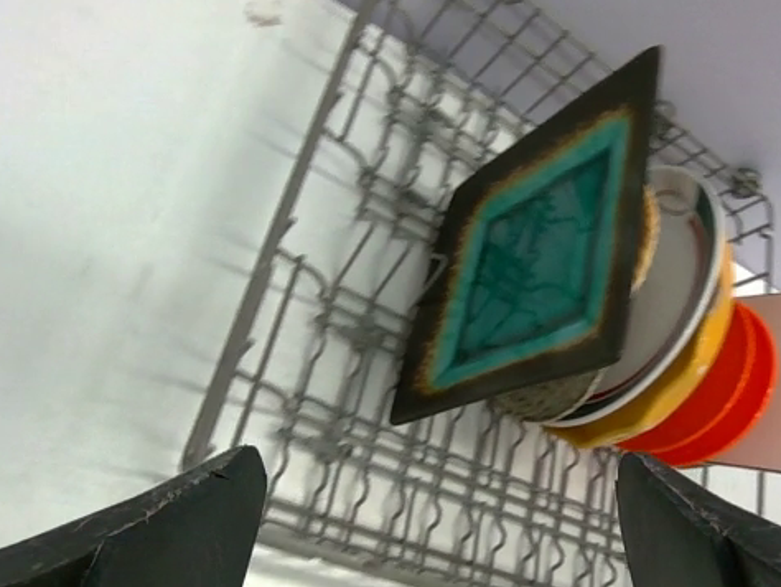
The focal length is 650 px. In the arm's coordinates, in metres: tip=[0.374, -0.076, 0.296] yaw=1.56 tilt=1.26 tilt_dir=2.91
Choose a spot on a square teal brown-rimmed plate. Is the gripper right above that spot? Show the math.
Square teal brown-rimmed plate: pixel (526, 307)
Spot straight below the gripper: (182, 541)
Offset right in the picture: about 0.152 m
Offset up in the picture: about 0.137 m
Picture right, in the arm's axes = (cos(yaw), sin(yaw)) = (cos(1.56), sin(1.56)) = (0.011, 1.000)
Picture up, in the arm's axes = (-sin(yaw), cos(yaw)) = (-1.000, 0.011)
Move = offset right * picture right + offset up * picture up = 0.152 * (0.011, 1.000) + 0.137 * (-1.000, 0.011) = (-0.135, 0.154) m
Goal = tip + move = (0.374, -0.076) + (-0.135, 0.154) = (0.239, 0.078) m
Length of the move = sqrt((-0.135)^2 + 0.154^2) = 0.205 m
Lined up (within 0.02 m)? 0.205 >= 0.02, so no
